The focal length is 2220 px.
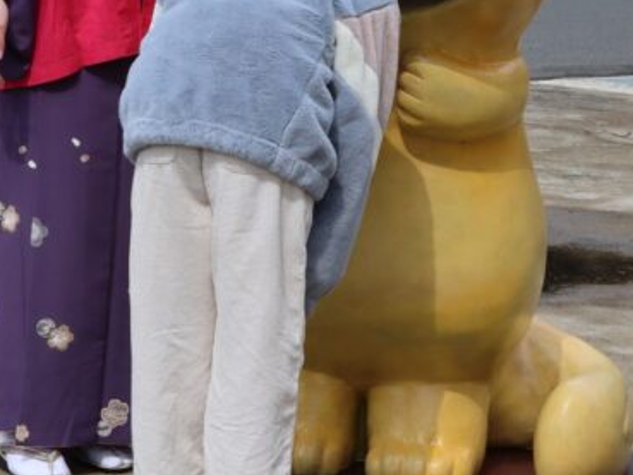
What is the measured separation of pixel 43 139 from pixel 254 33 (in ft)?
2.67

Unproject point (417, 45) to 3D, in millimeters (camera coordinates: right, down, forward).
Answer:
(193, -367, 4232)

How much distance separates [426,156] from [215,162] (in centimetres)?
67

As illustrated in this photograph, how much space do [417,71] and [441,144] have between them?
17 centimetres

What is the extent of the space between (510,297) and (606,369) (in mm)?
262

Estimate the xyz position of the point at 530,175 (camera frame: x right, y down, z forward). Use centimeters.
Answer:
(43, -12, 446)

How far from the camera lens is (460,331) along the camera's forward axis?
170 inches

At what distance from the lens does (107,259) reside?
445 centimetres

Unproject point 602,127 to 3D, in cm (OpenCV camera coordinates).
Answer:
(116, -45, 900)

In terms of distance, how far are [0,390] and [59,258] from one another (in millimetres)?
299

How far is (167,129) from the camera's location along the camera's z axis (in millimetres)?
3729

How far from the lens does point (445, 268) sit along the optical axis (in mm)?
4277

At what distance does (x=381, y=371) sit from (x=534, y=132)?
4.49 meters

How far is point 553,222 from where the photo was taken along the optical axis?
23.5 ft

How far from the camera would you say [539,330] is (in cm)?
457

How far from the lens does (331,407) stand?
14.5ft

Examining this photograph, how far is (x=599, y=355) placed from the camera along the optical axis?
14.8 ft

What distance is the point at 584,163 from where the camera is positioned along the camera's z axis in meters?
8.20
